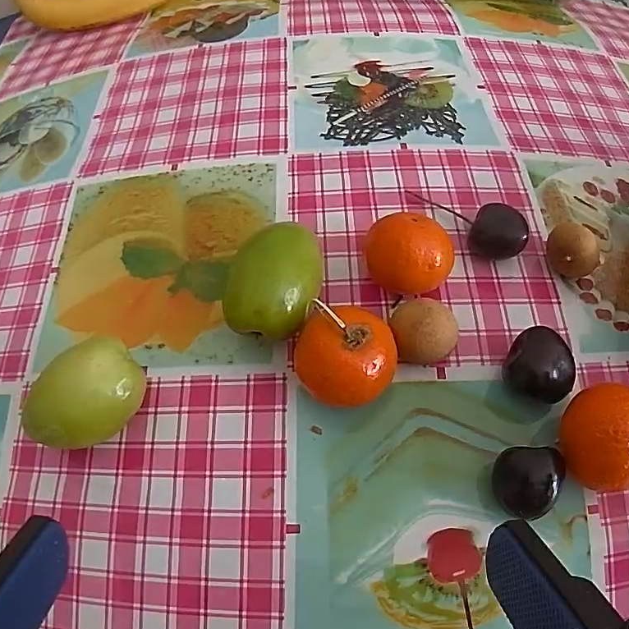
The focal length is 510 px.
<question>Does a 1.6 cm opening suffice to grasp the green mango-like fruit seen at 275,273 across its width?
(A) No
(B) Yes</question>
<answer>(A) No</answer>
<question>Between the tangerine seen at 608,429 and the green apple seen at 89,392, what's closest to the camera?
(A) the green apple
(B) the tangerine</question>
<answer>(B) the tangerine</answer>
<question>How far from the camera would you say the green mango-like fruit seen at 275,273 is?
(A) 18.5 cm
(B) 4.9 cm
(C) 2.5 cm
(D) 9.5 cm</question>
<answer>(A) 18.5 cm</answer>
